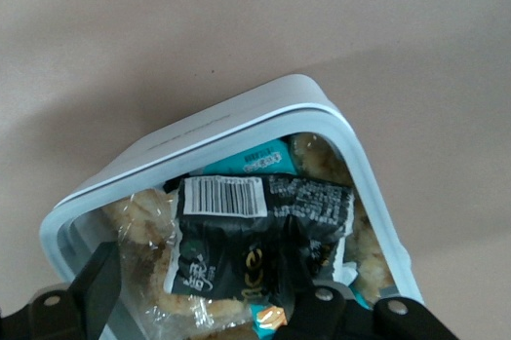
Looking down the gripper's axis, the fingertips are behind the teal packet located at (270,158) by 0.4 in.
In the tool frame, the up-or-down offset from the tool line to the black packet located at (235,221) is 0.7 in up.
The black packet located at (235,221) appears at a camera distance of 6.1 in.
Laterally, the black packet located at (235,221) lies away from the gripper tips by 0.6 in to the right.
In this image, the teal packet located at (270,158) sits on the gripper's right.
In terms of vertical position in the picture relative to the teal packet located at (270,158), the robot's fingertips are further down.
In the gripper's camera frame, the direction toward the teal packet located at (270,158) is up.
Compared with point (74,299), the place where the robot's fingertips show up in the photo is higher.
